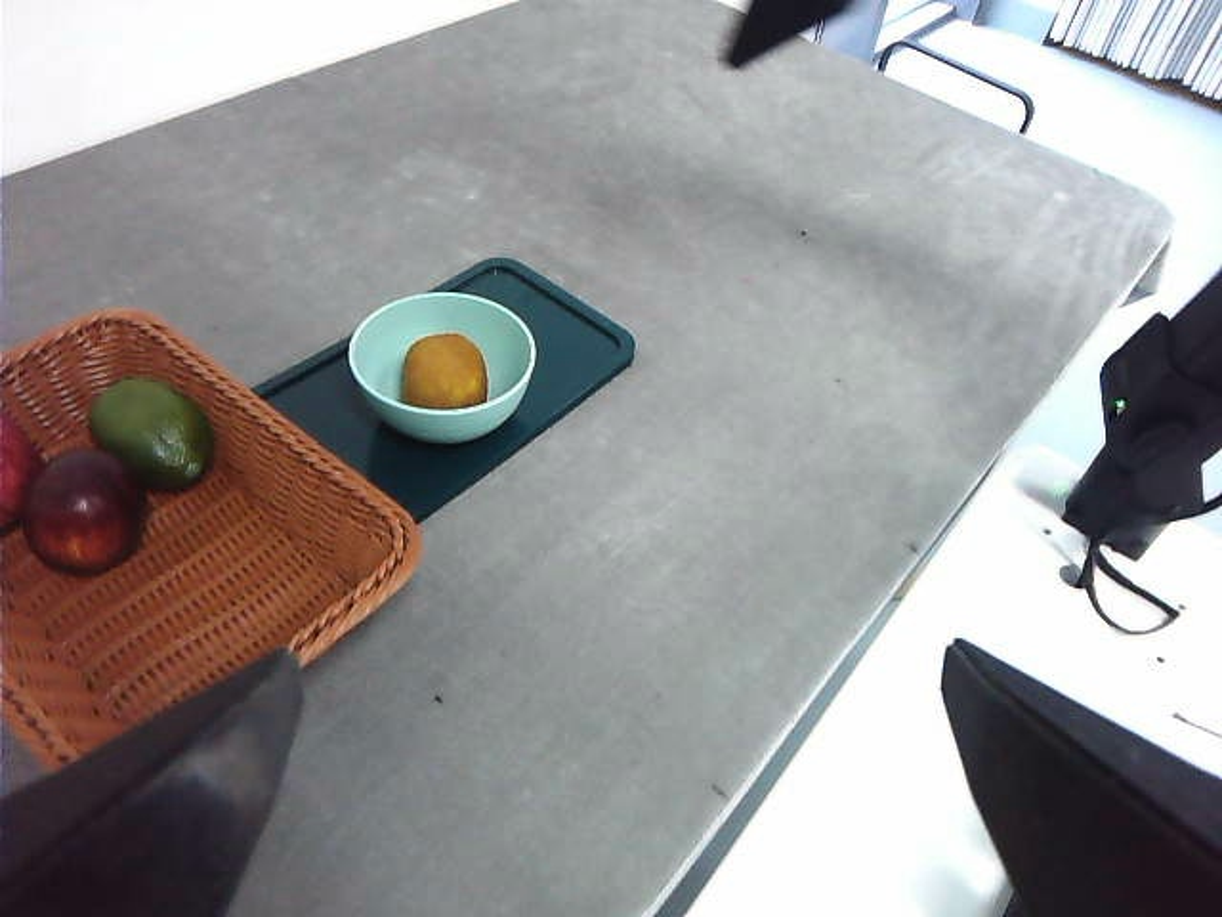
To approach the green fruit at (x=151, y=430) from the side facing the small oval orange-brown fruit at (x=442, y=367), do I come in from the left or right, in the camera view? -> right
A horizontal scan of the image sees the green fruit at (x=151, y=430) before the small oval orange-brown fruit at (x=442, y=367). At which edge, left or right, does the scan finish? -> right
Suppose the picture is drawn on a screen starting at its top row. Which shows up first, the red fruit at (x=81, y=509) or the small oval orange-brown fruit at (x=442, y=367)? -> the small oval orange-brown fruit
